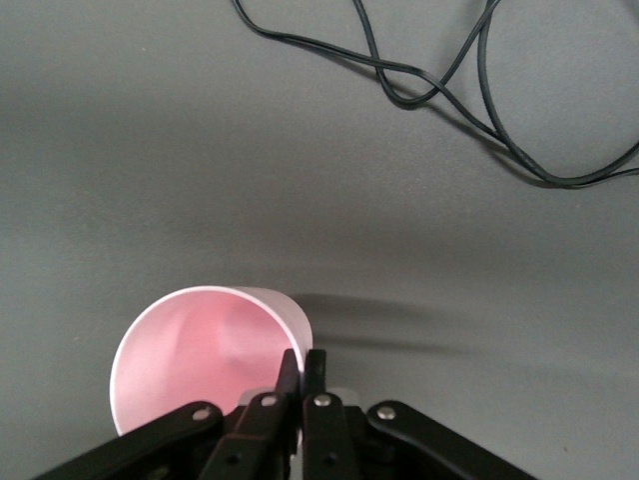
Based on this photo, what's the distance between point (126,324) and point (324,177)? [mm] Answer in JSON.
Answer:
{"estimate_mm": 161}
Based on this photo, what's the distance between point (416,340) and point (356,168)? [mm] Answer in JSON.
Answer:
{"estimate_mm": 115}
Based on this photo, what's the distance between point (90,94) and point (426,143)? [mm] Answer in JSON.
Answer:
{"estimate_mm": 224}
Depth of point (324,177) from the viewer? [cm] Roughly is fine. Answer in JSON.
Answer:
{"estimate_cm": 25}
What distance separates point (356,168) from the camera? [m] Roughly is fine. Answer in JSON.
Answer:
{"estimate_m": 0.25}
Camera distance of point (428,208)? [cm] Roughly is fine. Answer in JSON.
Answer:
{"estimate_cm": 24}
